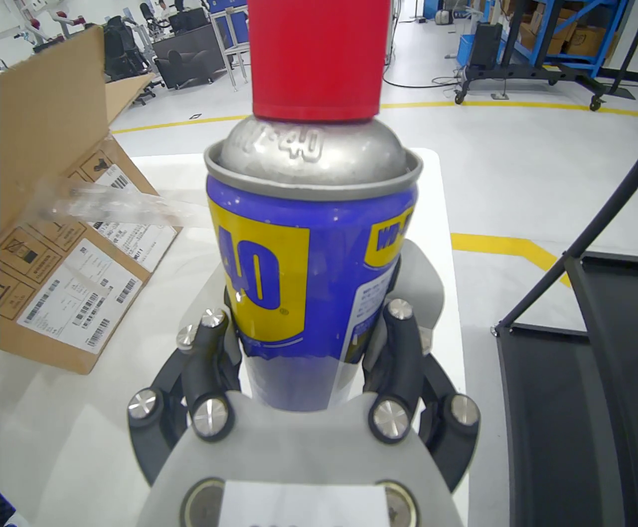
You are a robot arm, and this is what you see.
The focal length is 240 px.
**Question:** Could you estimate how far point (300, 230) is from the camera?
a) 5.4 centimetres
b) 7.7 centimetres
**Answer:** a)

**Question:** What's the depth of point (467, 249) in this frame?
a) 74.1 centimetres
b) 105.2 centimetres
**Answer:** b)

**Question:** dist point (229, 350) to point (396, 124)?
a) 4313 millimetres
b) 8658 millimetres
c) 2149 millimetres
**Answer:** c)

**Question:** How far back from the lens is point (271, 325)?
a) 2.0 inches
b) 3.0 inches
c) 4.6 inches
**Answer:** b)

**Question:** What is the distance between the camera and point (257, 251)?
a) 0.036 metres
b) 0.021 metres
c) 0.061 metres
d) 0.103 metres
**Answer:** c)

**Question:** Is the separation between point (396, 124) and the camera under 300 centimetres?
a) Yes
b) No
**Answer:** a)

